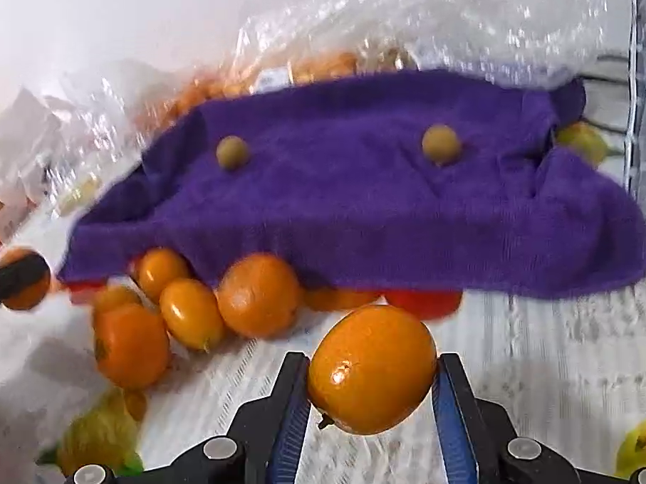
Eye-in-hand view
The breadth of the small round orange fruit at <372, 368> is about 3 cm.
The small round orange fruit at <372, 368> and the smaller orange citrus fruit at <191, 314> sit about 13 cm from each other.
